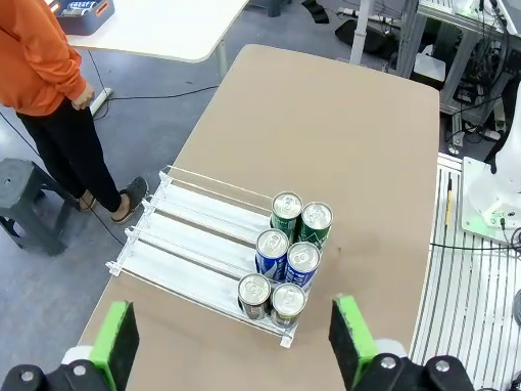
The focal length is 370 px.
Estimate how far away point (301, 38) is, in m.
2.51
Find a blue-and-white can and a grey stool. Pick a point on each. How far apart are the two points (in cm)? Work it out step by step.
Blue-and-white can: pixel (272, 244), depth ≈ 57.0 cm
Grey stool: pixel (18, 182), depth ≈ 144.8 cm
Offset across the image ≈ 103.1 cm
Depth offset = 144.8 - 57.0 = 87.8 cm
Distance = √(offset across the image² + depth offset²) = √(103.1² + 87.8²) = 135.4 cm
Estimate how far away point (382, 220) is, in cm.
73.1
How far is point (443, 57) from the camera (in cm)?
196.1
